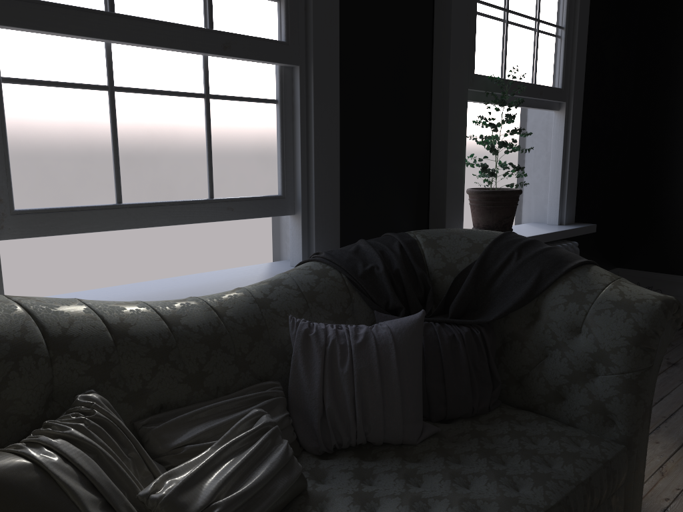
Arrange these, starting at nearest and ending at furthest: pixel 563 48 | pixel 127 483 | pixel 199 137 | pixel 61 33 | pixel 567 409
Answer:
pixel 127 483
pixel 61 33
pixel 567 409
pixel 199 137
pixel 563 48

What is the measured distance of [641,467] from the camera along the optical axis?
89.1 inches

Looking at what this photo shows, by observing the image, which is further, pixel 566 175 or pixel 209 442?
pixel 566 175

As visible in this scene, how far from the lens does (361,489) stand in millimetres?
1834

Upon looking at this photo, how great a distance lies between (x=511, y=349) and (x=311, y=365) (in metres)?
0.93

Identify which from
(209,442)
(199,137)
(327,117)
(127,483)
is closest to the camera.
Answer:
(127,483)

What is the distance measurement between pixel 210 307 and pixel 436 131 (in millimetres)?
2165

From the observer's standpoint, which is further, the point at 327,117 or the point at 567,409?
the point at 327,117

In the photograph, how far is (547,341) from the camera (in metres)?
2.41

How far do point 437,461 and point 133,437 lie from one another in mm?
993

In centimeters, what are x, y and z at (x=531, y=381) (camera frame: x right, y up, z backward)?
(79, -47, -246)

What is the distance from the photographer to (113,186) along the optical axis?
7.77ft

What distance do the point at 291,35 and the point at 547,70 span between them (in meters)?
2.53

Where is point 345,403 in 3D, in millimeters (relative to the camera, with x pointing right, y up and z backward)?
(13, -474, -2061)

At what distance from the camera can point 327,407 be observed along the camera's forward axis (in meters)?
2.04

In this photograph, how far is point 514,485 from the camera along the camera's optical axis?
1.89 meters

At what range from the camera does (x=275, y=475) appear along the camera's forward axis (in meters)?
1.65

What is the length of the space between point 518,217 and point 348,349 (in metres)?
3.59

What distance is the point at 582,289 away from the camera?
2377 mm

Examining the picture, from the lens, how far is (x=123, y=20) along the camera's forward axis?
88.0 inches

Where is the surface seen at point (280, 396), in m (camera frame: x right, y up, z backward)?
(-0.21, -0.45, -2.06)

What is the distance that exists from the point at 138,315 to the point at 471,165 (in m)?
2.83

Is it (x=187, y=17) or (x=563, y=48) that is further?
(x=563, y=48)
